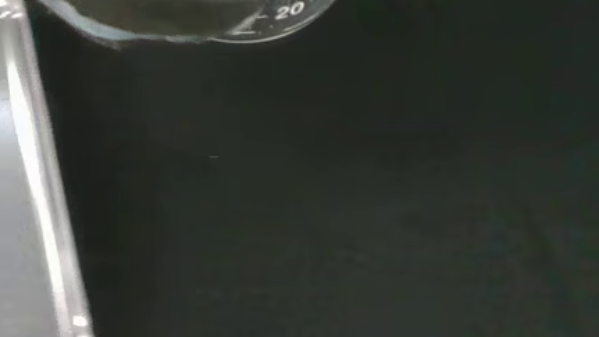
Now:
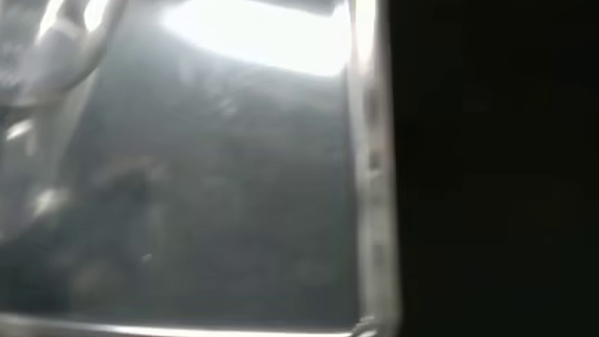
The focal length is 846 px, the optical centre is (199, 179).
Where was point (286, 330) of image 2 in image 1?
out of view
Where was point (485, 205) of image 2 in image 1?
[211, 210]
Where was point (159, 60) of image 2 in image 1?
out of view
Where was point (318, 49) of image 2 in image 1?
[4, 136]
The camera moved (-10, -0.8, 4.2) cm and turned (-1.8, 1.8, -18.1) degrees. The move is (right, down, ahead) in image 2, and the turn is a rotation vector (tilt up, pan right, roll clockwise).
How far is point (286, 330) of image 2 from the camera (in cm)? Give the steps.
In image 1: out of view, so can't triangulate
Depth by eye ~ 20.5 cm
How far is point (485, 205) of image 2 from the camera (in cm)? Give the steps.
In image 1: (211, 210)
Lens distortion: small
Corrected for the turn = (211, 210) rotated by (1.8, -1.8, 18.1) degrees = (179, 182)
Disparity in x = 179 - 485 = -306 px
Pixels from centre = 179 - 199 = -20 px
Depth = (focal length * move right - pixels from centre * move ahead) / disparity = (846 * (-10) - (-20) * 4.2) / (-306) = (-8460 - (-84)) / (-306) = -8376 / (-306) = 27.4 cm
